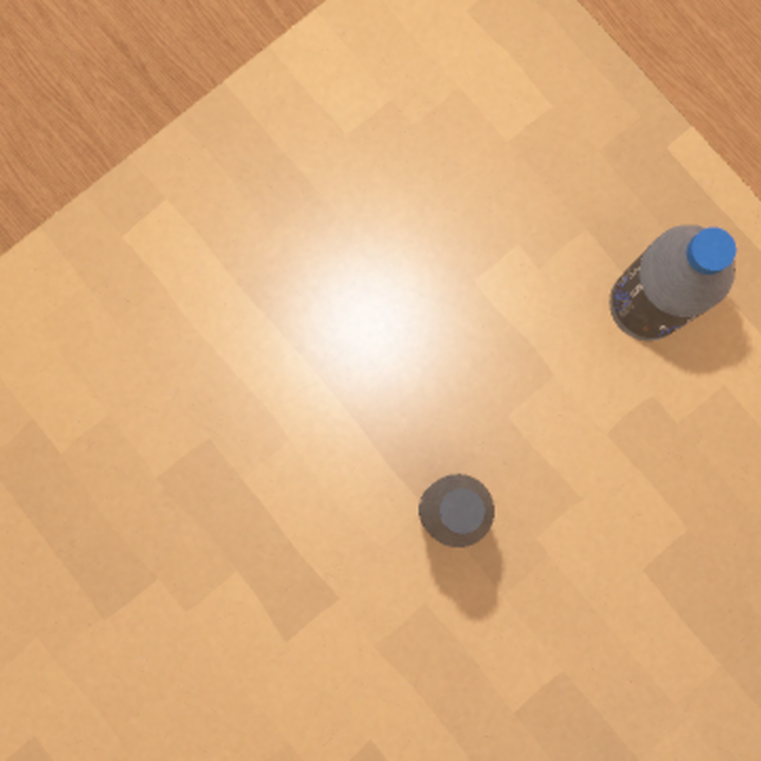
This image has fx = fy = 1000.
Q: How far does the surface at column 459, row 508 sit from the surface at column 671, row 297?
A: roughly 21.8 cm
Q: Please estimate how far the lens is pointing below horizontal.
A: roughly 83 degrees
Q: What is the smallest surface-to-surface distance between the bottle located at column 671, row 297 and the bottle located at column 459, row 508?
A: roughly 18.5 cm
